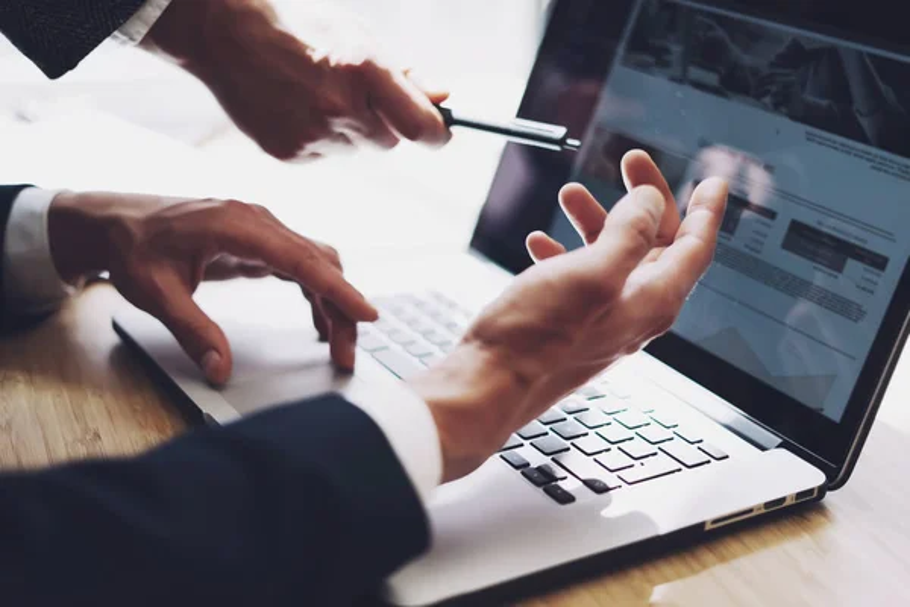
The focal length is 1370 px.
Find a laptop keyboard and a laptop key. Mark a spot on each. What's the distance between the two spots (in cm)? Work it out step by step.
Laptop keyboard: pixel (561, 433), depth ~ 72.5 cm
Laptop key: pixel (587, 472), depth ~ 69.2 cm
Difference in the image plane ~ 2.0 cm
Depth difference = 72.5 - 69.2 = 3.3 cm
Distance = sqrt(difference in the image plane**2 + depth difference**2) = sqrt(2.0**2 + 3.3**2) = 3.9 cm
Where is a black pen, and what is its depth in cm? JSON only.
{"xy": [516, 131], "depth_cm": 83.2}
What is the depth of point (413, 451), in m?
0.596
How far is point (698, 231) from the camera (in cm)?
69.6
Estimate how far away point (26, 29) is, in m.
0.889
